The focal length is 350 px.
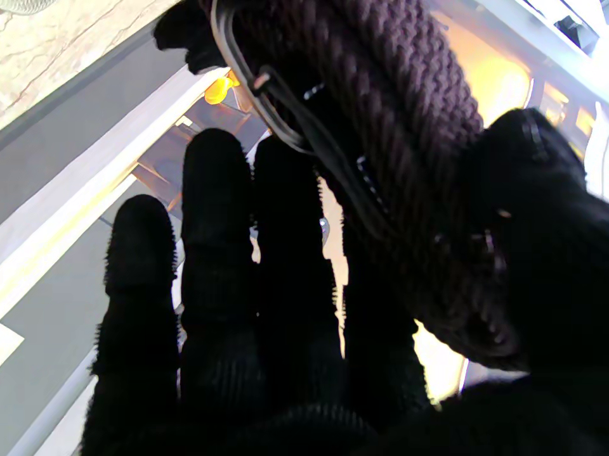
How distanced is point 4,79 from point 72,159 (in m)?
0.098

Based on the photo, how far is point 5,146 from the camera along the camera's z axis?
0.377 m

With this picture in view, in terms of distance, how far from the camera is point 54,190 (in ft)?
1.231

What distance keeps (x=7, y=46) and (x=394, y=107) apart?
0.416 m

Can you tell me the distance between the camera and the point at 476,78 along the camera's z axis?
2.546 feet

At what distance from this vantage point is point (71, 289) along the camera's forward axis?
13.60 inches

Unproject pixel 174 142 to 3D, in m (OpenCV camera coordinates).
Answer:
(-0.171, -0.113, 0.447)

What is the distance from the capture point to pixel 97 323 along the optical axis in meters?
0.342

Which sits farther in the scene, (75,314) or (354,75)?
(75,314)

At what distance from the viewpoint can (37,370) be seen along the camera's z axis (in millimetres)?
311

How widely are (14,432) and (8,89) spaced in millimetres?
342

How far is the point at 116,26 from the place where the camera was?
44.5 cm

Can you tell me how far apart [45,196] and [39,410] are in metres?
0.218

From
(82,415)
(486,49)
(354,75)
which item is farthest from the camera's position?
(486,49)

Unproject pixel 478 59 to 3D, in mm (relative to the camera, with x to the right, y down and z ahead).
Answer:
(396, -386, 807)

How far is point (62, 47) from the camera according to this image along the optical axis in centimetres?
38.5

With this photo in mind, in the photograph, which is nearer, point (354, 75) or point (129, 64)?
point (354, 75)
